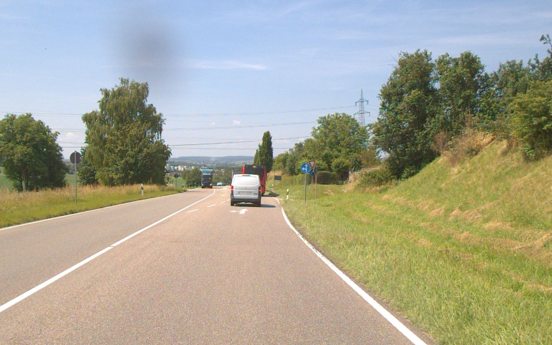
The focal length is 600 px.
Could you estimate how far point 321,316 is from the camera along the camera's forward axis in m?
6.83

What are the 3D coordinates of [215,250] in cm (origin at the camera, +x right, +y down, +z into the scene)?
(-132, 163, 1302)

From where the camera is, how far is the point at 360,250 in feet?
38.6

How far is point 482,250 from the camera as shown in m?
12.9

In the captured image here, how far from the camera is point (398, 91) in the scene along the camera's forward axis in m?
53.0

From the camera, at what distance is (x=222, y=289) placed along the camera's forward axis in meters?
8.33

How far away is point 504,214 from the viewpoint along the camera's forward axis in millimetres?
15012

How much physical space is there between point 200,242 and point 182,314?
25.9 feet

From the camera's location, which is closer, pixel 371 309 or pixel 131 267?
pixel 371 309

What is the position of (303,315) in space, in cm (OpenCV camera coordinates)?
(31, 154, 675)

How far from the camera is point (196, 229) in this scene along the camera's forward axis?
18289 millimetres

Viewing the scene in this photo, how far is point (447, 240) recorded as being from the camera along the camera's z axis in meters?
15.2

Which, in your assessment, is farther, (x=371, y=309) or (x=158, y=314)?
(x=371, y=309)

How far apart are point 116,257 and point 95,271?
1777 millimetres

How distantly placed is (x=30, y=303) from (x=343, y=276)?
4799 millimetres

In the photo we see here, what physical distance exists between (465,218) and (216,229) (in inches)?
289

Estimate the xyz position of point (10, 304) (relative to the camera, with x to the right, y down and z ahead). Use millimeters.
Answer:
(-3228, 1527, 7144)

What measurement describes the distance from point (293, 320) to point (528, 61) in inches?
1961

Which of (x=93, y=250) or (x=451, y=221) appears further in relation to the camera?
(x=451, y=221)

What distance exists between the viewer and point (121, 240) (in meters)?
14.7

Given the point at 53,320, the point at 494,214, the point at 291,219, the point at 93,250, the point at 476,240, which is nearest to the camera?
the point at 53,320

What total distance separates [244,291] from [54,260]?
4522mm

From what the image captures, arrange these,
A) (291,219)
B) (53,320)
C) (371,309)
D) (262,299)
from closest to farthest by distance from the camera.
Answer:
(53,320) → (371,309) → (262,299) → (291,219)
